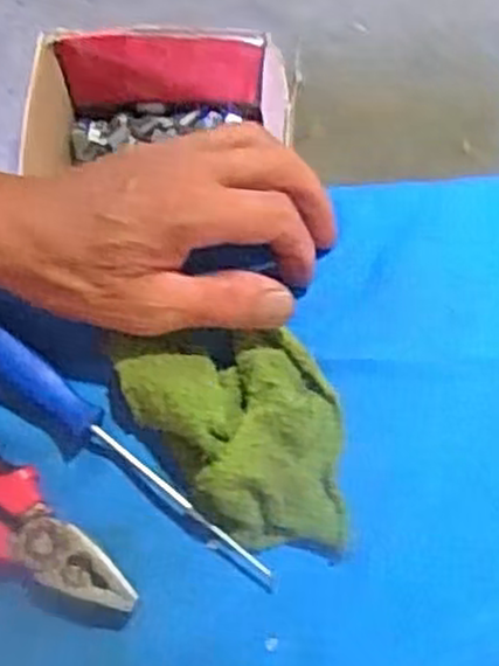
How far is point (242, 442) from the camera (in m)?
0.38
